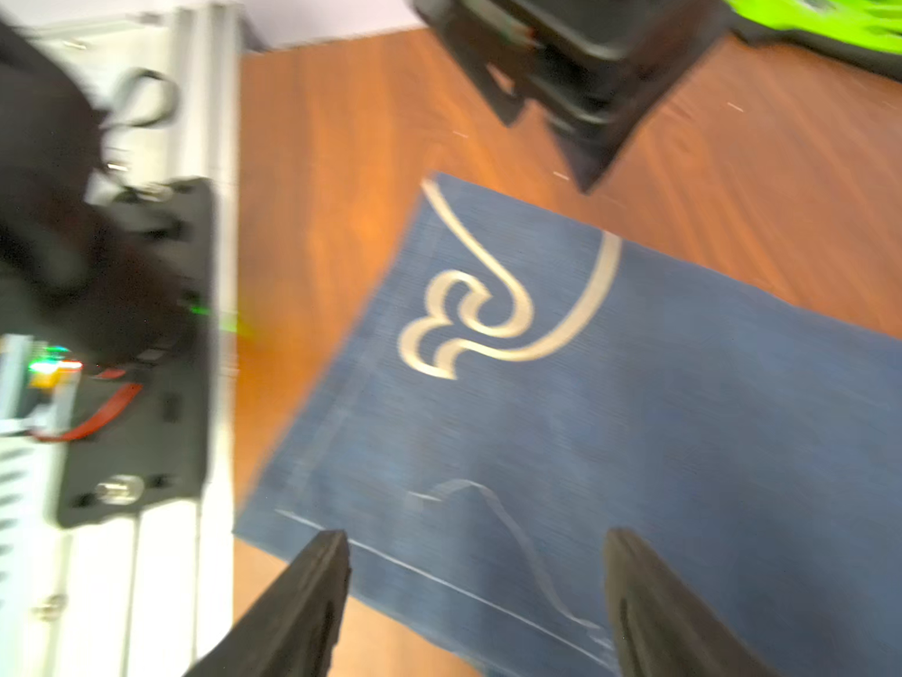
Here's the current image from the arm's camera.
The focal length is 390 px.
**Question:** What's the approach distance from the fingertips to the fabric at pixel (640,397)? I need it in centimeters. Use a full sentence.
**Answer:** Depth-wise, along the approach, the fabric at pixel (640,397) lies in front of the fingers by 12.0 cm.

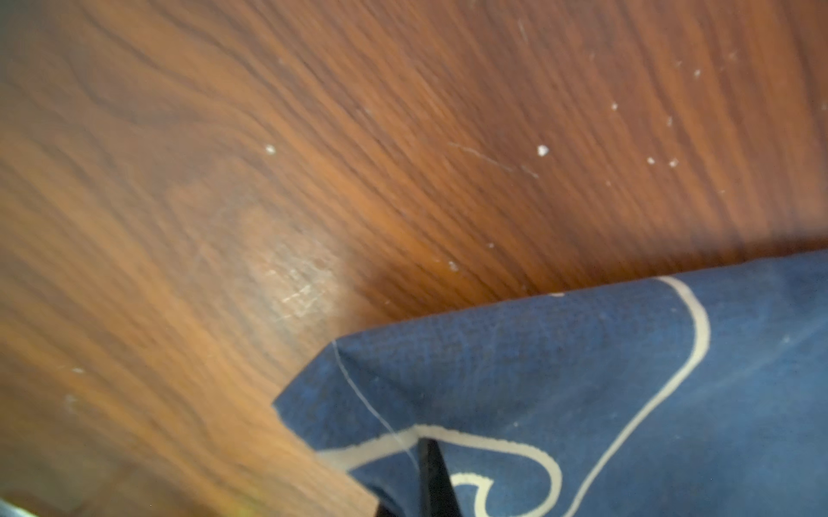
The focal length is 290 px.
**Question:** What's the approach distance from the fingertips to the fabric at pixel (636,397)? I need it in centimeters. Use a full sentence.
**Answer:** Depth-wise, along the approach, the fabric at pixel (636,397) lies in front of the fingers by 1.1 cm.

